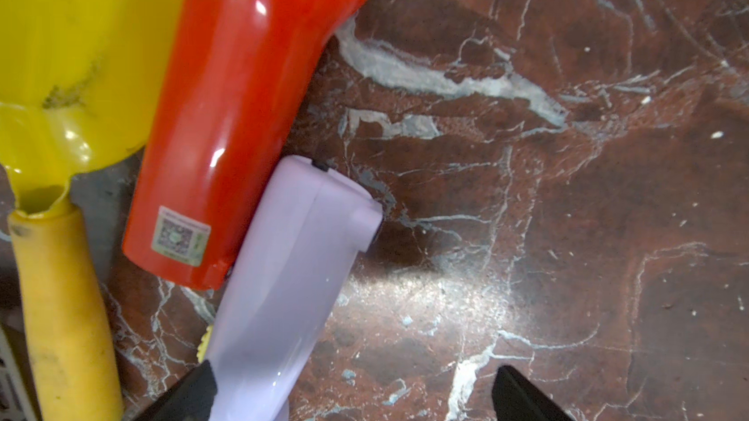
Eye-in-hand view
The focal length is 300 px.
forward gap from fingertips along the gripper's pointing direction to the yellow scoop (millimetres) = 34
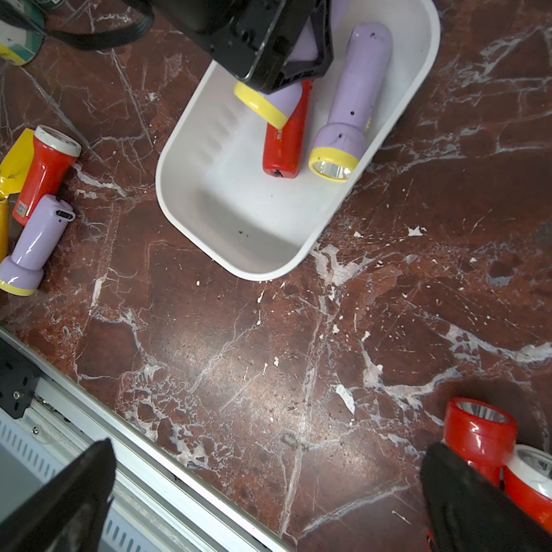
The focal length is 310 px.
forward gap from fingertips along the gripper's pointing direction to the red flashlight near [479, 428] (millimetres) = 97
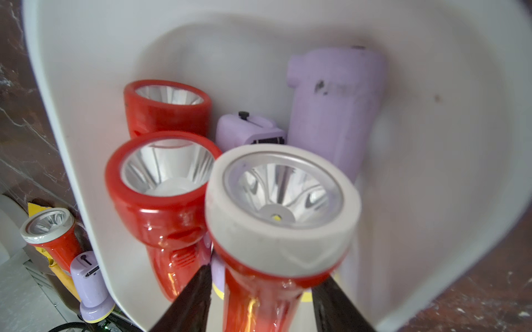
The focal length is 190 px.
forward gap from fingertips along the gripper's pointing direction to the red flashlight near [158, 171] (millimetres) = 16
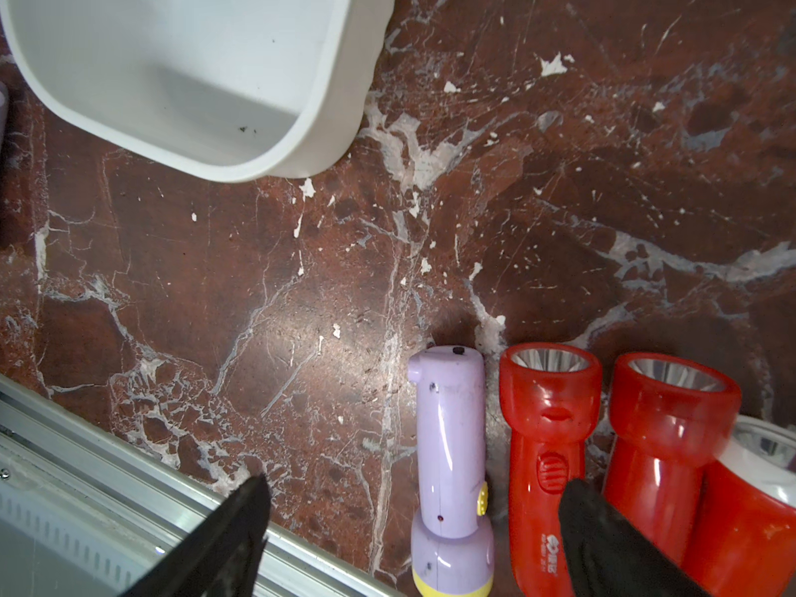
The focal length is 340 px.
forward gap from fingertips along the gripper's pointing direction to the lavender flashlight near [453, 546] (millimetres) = 40
